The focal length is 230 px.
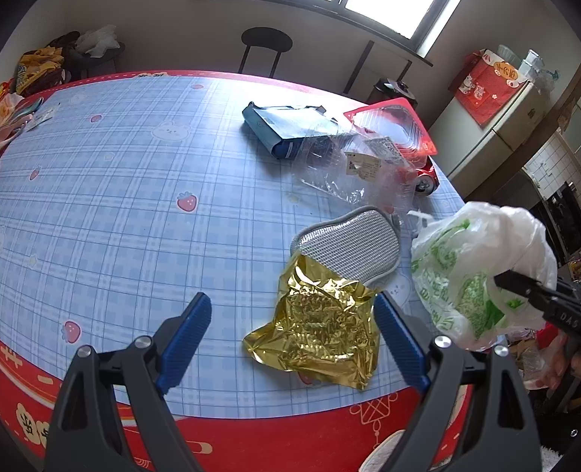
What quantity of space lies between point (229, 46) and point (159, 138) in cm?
105.1

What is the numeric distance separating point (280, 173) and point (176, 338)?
27.7 cm

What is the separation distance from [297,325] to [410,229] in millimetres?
251

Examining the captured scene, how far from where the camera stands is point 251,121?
1.080 ft

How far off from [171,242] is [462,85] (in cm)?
195.2

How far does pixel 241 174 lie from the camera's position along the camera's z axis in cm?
29.8

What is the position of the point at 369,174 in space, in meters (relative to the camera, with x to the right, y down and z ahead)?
(0.118, -0.092, 0.325)

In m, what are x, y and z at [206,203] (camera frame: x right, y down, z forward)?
(-0.101, -0.039, 0.262)

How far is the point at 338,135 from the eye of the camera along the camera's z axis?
0.33m

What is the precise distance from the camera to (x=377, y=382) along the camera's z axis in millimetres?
208

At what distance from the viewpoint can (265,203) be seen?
0.28m

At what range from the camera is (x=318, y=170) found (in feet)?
1.03

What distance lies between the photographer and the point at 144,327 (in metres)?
0.18

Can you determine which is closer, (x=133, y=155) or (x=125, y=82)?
(x=133, y=155)

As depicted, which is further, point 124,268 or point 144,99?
point 144,99

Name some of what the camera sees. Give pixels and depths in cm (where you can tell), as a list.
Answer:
- red-edged plastic tray [391,124]: 30.9 cm
- crumpled gold foil wrapper [316,324]: 20.7 cm
- blue checked cloth [124,188]: 23.7 cm
- black stool [267,38]: 77.1 cm
- fridge [497,139]
- blue packet [286,128]: 32.4 cm

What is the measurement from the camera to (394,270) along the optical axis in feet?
0.95

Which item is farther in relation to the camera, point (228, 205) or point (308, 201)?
point (308, 201)
